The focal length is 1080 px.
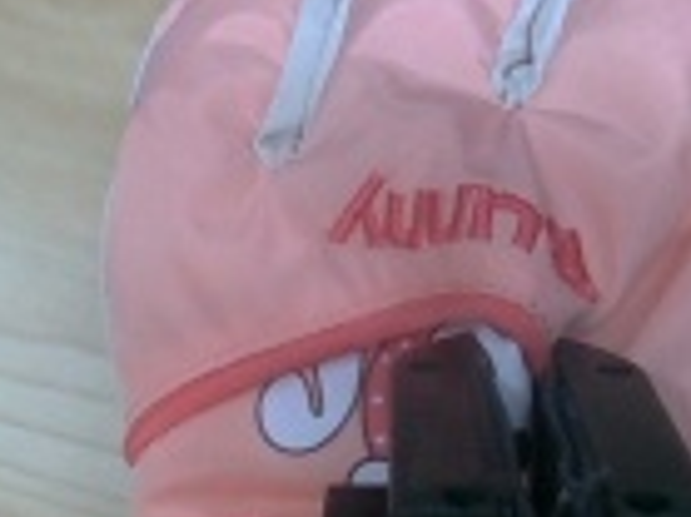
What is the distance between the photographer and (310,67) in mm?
138

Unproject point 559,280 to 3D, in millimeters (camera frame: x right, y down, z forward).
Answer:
(23, 3, 115)

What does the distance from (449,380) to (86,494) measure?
0.248 feet

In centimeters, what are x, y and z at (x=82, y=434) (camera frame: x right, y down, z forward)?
(-3.8, 2.6, 15.6)

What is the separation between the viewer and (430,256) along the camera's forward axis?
4.55 inches

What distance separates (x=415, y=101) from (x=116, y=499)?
2.78 inches

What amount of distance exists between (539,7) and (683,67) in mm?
21

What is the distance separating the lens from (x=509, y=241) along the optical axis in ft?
0.377

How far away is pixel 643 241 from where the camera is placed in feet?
0.382

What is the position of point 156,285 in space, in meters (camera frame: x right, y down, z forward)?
(-0.022, 0.003, 0.127)

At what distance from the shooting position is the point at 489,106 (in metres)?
0.124

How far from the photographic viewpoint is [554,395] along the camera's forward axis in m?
0.095

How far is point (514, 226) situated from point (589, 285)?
0.41 inches

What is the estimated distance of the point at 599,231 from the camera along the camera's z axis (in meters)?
0.117

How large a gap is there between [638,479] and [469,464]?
0.50 inches

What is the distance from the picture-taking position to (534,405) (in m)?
0.101

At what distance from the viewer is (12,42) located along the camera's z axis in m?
0.192
